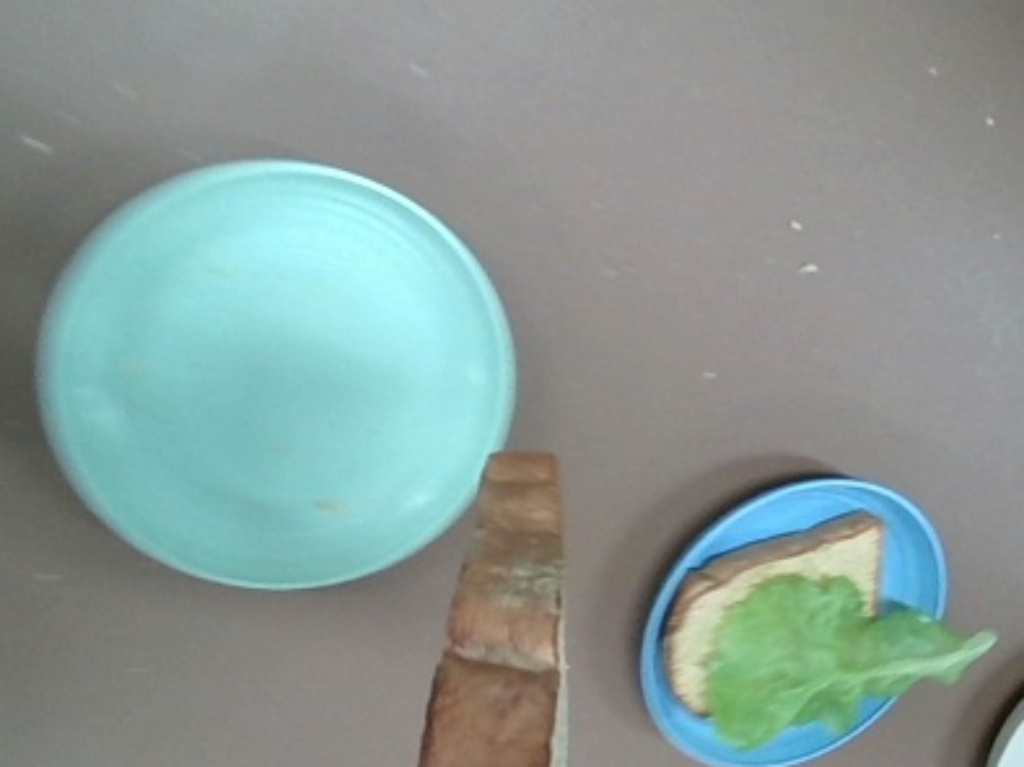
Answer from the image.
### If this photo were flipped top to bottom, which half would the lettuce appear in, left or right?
Right

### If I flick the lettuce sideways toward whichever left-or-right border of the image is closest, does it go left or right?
Right

